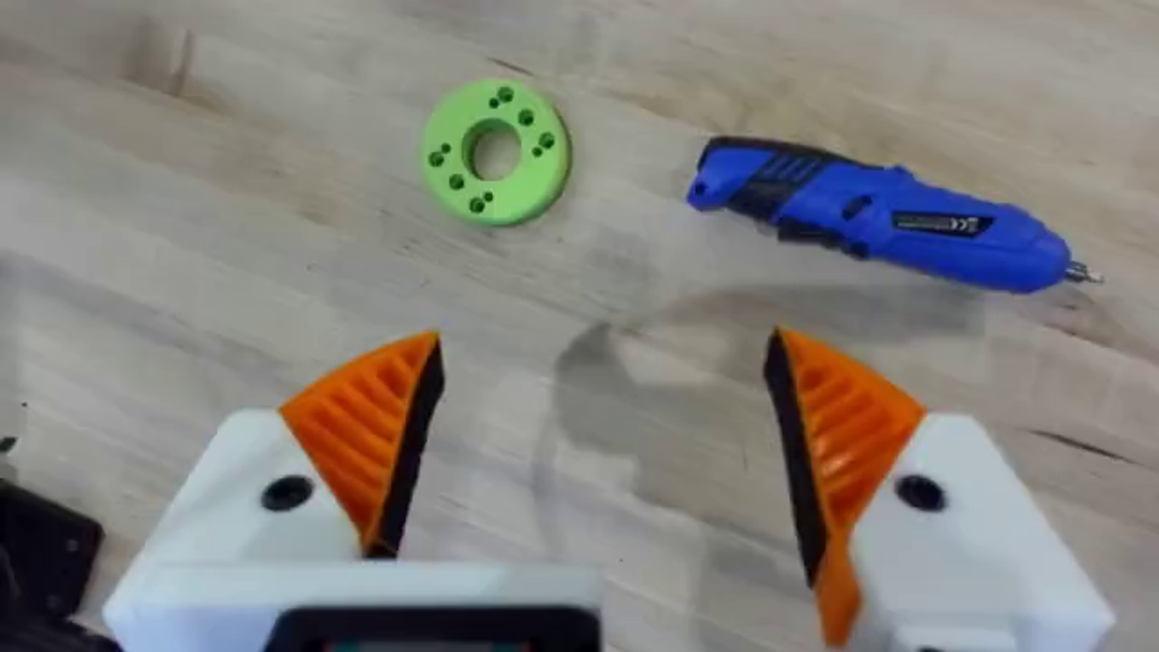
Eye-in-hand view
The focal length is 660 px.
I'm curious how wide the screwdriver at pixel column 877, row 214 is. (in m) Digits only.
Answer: 0.050
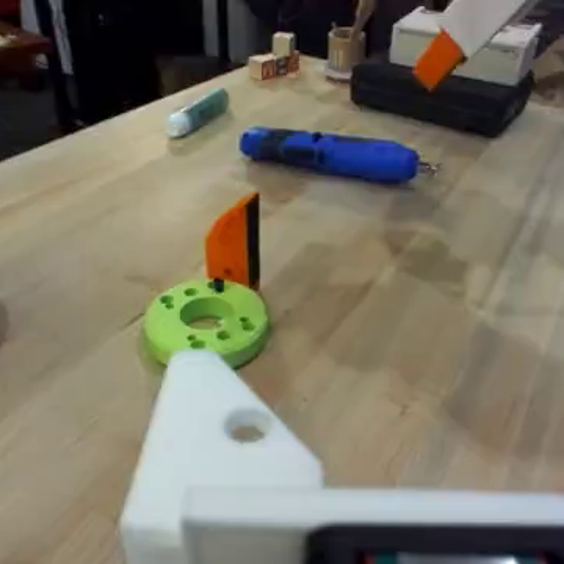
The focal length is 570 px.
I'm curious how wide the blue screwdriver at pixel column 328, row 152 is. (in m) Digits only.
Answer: 0.046
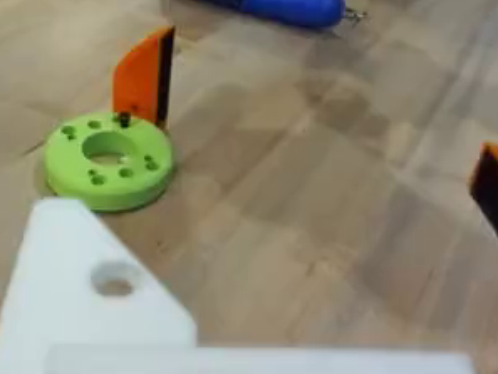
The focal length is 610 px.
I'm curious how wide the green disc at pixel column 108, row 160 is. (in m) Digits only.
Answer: 0.087
